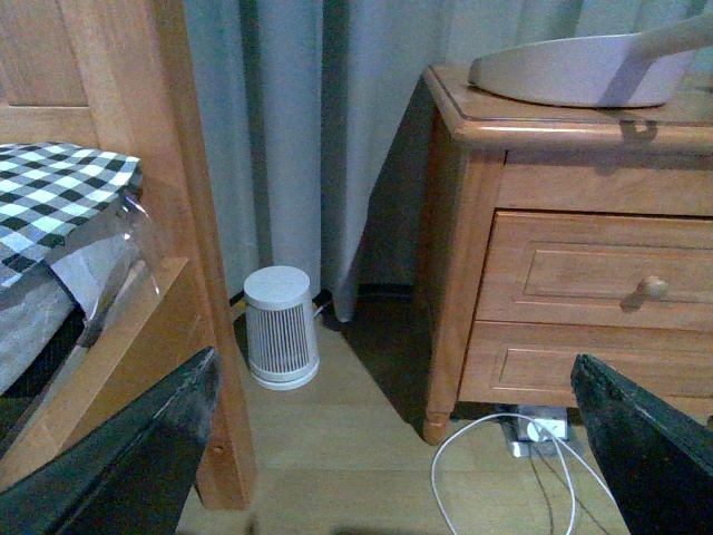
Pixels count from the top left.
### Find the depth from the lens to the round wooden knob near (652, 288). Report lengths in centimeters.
~49.9 cm

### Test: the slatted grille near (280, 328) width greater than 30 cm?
no

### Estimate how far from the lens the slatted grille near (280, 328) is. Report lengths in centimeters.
~77.1 cm

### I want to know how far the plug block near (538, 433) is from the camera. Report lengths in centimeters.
~72.5 cm

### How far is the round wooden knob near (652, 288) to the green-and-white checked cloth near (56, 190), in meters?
~0.577 m

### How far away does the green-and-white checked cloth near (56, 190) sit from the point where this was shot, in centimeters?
~29.1 cm

